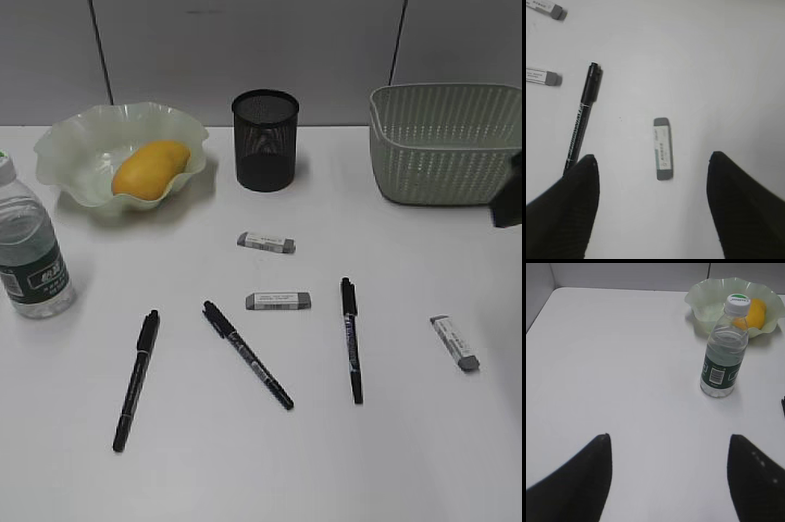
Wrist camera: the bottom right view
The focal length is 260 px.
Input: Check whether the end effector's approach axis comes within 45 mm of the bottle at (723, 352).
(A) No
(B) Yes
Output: A
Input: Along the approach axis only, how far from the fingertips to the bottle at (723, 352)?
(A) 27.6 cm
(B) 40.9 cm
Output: A
